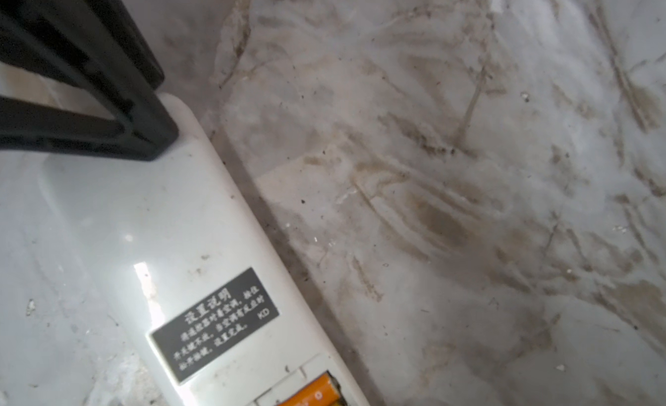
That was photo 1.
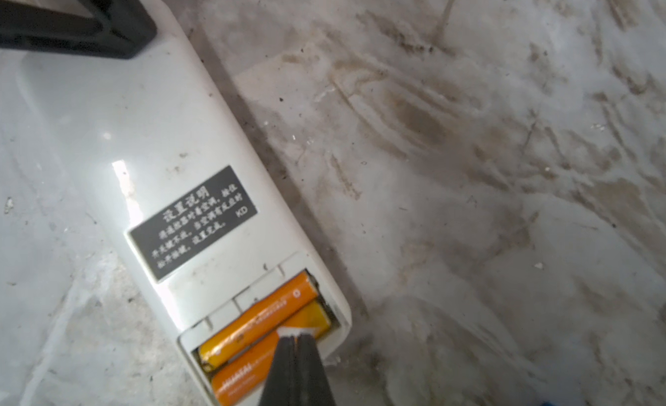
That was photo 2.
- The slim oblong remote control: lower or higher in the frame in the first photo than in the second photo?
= lower
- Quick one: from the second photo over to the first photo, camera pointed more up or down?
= up
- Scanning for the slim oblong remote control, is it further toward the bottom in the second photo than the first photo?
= no
